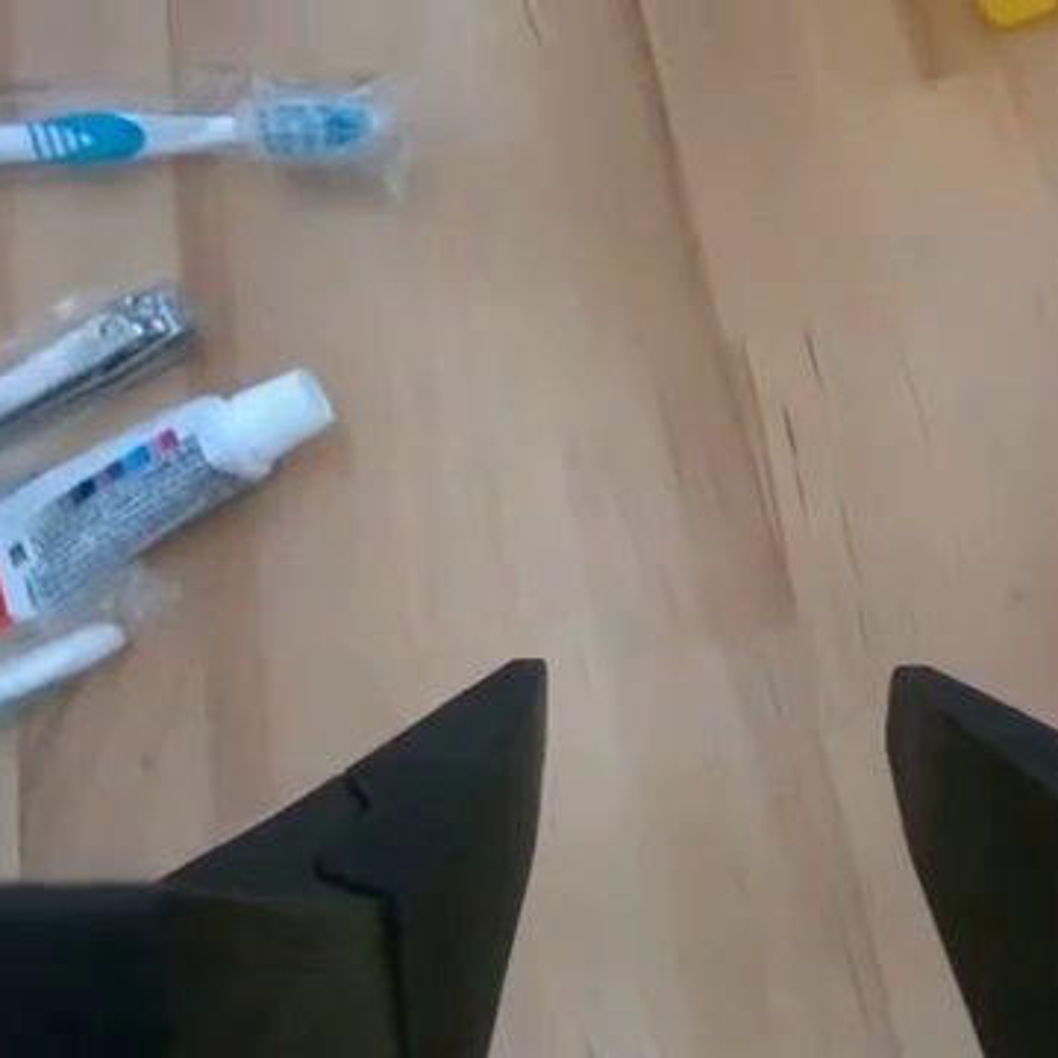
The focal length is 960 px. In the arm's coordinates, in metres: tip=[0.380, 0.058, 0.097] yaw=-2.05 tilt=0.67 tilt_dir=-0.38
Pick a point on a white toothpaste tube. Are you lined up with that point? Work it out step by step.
White toothpaste tube: at (39, 539)
Going straight down, the gripper lands at: (733, 767)
Error right in the image ≈ -0.165 m
Error up in the image ≈ 0.052 m
Image right, in the arm's axes = (cos(yaw), sin(yaw)) = (cos(-2.05), sin(-2.05)) = (-0.461, -0.887)
Image up, in the arm's axes = (-sin(yaw), cos(yaw)) = (0.887, -0.461)
Move = error right * image right + error up * image up = -0.165 * (-0.461, -0.887) + 0.052 * (0.887, -0.461) = (0.122, 0.122) m
Target = tip + move = (0.380, 0.058) + (0.122, 0.122) = (0.502, 0.180) m
Length of the move = sqrt(0.122^2 + 0.122^2) = 0.173 m
Lined up (within 0.02 m)? 0.173 >= 0.02, so no
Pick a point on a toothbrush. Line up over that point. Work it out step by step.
Toothbrush: at (292, 127)
Going straight down, the gripper lands at: (733, 767)
Error right in the image ≈ -0.110 m
Error up in the image ≈ 0.160 m
Image right, in the arm's axes = (cos(yaw), sin(yaw)) = (cos(-2.05), sin(-2.05)) = (-0.461, -0.887)
Image up, in the arm's axes = (-sin(yaw), cos(yaw)) = (0.887, -0.461)
Move = error right * image right + error up * image up = -0.110 * (-0.461, -0.887) + 0.160 * (0.887, -0.461) = (0.193, 0.024) m
Target = tip + move = (0.380, 0.058) + (0.193, 0.024) = (0.573, 0.082) m
Length of the move = sqrt(0.193^2 + 0.024^2) = 0.194 m
Lined up already (within 0.02 m)? 0.194 >= 0.02, so no
